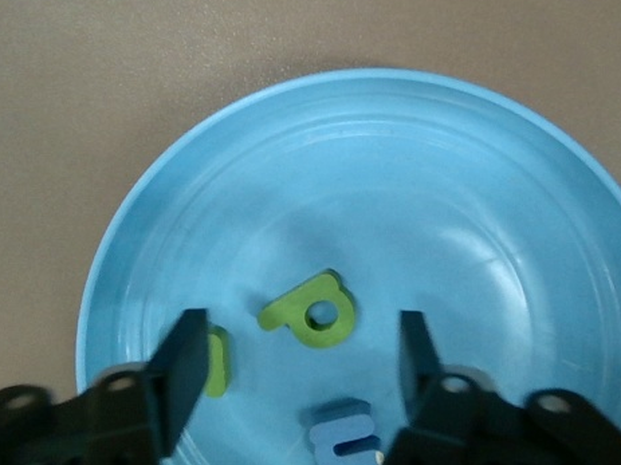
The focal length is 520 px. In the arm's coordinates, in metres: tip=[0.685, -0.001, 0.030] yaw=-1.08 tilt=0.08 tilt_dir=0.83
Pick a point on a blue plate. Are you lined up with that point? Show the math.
Blue plate: at (454, 208)
Where the gripper would land: (307, 330)
Gap right in the image ≈ 0.053 m
Gap up in the image ≈ 0.042 m
Image right, in the arm's axes = (cos(yaw), sin(yaw)) = (cos(-1.08), sin(-1.08)) = (0.471, -0.882)
Image up, in the arm's axes = (-sin(yaw), cos(yaw)) = (0.882, 0.471)
Move = gap right × image right + gap up × image up = 0.053 × (0.471, -0.882) + 0.042 × (0.882, 0.471) = (0.062, -0.027) m
Goal = tip + move = (0.685, -0.001) + (0.062, -0.027) = (0.747, -0.028) m
Distance to move = √(0.062² + (-0.027)²) = 0.068 m
Lined up (within 0.02 m)? 0.068 ≥ 0.02, so no
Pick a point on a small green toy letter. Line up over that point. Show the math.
Small green toy letter: at (317, 308)
Where the gripper would land: (307, 330)
Gap right in the image ≈ 0.003 m
Gap up in the image ≈ 0.006 m
Image right, in the arm's axes = (cos(yaw), sin(yaw)) = (cos(-1.08), sin(-1.08)) = (0.471, -0.882)
Image up, in the arm's axes = (-sin(yaw), cos(yaw)) = (0.882, 0.471)
Move = gap right × image right + gap up × image up = 0.003 × (0.471, -0.882) + 0.006 × (0.882, 0.471) = (0.007, 0.000) m
Goal = tip + move = (0.685, -0.001) + (0.007, 0.000) = (0.692, -0.001) m
Distance to move = √(0.007² + 0.000²) = 0.007 m
Lined up to begin with (within 0.02 m)? 0.007 < 0.02, so yes
